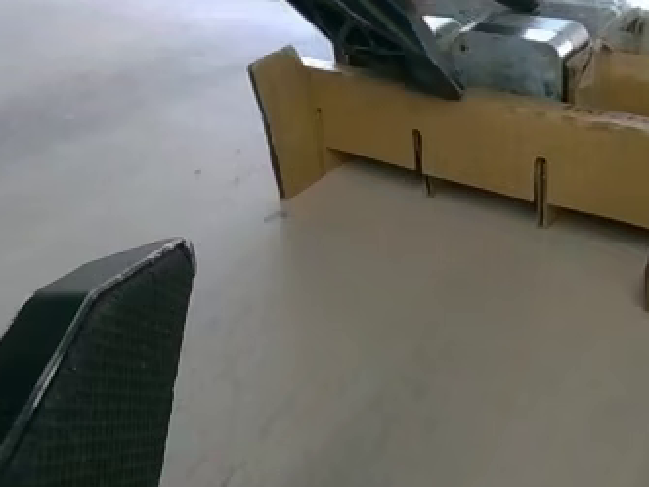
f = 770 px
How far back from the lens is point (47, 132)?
357 mm.
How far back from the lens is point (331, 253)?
240 mm.
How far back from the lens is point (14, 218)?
290 mm.
